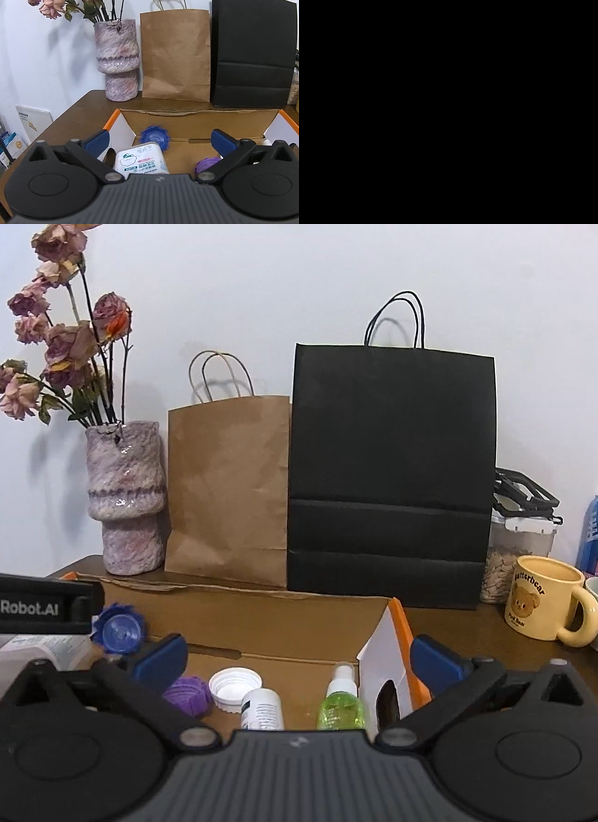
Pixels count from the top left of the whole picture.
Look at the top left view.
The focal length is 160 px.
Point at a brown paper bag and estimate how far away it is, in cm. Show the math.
Location: (175, 53)
Endpoints: (141, 56), (210, 55)
Apparent size = √((210 − 141)² + (56 − 55)²) = 69 px
Real size ≈ 21.0 cm
Depth = focal length × real size / apparent size = 160 × 21.0 / 69 = 48.7 cm
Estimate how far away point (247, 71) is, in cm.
38.5
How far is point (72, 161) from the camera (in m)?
0.07
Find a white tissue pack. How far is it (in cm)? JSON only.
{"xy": [140, 159], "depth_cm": 17.7}
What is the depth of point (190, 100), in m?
0.47
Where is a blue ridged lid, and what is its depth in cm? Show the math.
Location: (154, 136)
Endpoints: (142, 131), (169, 142)
Apparent size = √((169 − 142)² + (142 − 131)²) = 29 px
Real size ≈ 5.5 cm
Depth = focal length × real size / apparent size = 160 × 5.5 / 29 = 30.3 cm
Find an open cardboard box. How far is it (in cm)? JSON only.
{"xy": [196, 126], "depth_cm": 29.4}
